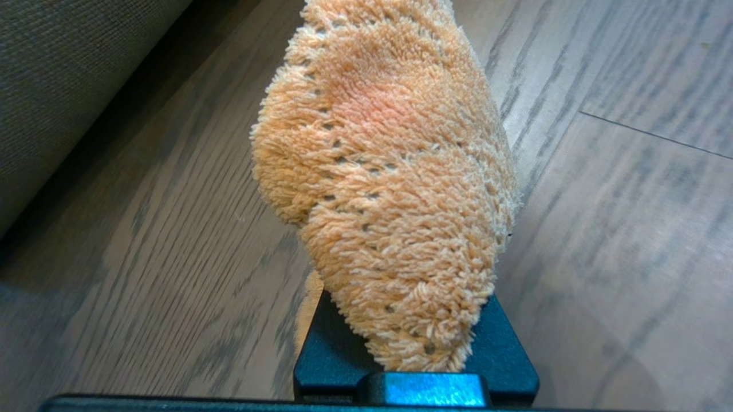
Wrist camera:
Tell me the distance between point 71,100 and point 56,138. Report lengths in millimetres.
Around 32 mm.
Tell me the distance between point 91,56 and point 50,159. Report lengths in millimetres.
Around 87 mm.
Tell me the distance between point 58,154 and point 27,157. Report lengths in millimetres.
Around 17 mm.
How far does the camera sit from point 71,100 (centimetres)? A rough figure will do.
Depth: 24 cm.
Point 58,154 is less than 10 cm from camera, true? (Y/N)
N
